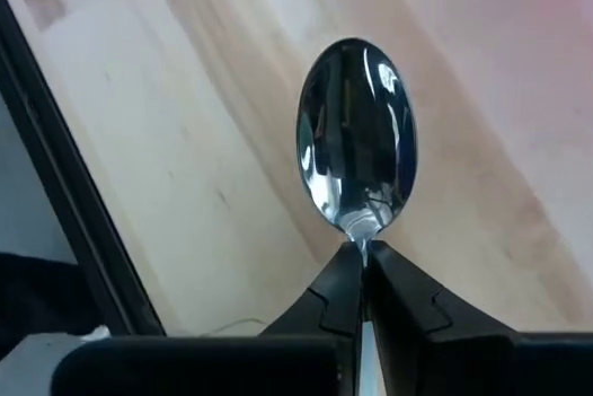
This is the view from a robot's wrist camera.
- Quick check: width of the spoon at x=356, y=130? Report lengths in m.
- Roughly 0.03m.
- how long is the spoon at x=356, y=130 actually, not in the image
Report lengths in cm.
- That's around 6cm.
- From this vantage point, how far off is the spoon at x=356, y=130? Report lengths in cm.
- About 10cm.
